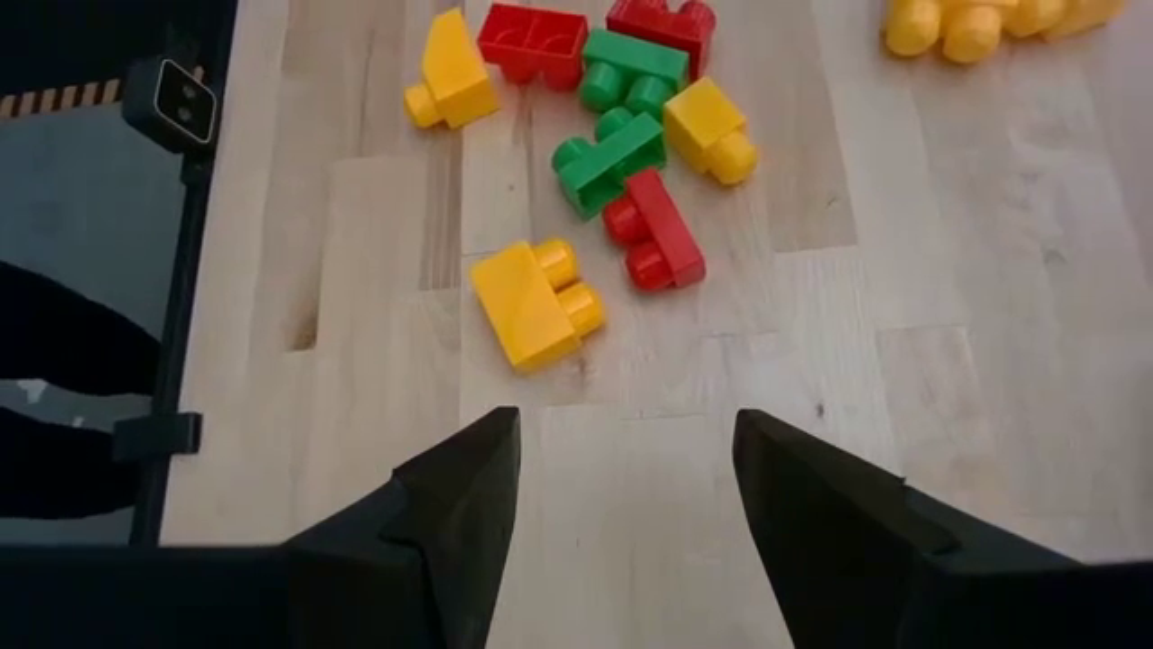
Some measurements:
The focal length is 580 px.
In image terms, the vertical direction the red block seen at 645,226 must move to reach the long green block seen at 635,69 is up.
The translation of the long green block seen at 635,69 that puts it where the smaller yellow block seen at 707,136 is, in camera coordinates, is 3.9 cm to the right, 4.6 cm down and 1.9 cm back.
